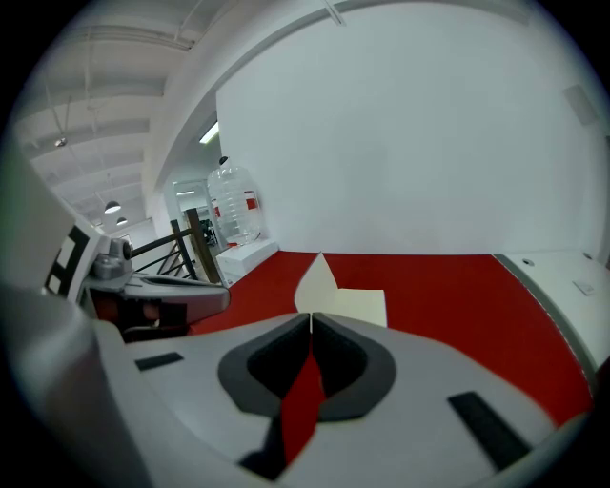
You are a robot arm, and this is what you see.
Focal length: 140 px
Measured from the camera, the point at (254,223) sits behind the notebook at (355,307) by 47.5 cm.
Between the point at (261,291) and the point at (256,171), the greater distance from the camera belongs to the point at (256,171).
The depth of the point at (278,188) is 78.7 cm.
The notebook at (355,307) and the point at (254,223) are 72.4 cm apart.
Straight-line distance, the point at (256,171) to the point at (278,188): 20.5 cm.
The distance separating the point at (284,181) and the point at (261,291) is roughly 57.7 cm.
